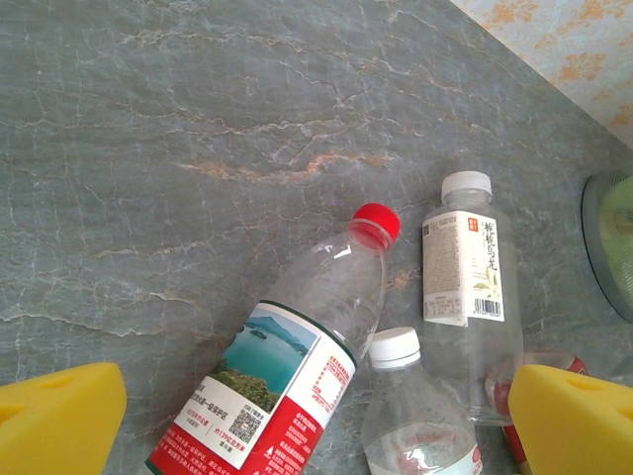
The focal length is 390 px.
From where the picture was taken, the red-capped bottle at (297, 366) is about 18.3 cm away.
From where the picture was taken, point (119, 191) is about 21.4 cm away.
From where the picture was taken, point (61, 50) is about 21.4 cm away.
From where the picture was taken, point (68, 169) is about 20.3 cm away.
From where the picture was taken, point (516, 396) is about 9.2 cm away.
From where the picture was taken, point (265, 444) is about 16.6 cm away.
The camera is separated from point (316, 406) by 18.3 cm.
The distance from the camera to point (121, 227) is 21.0 cm.
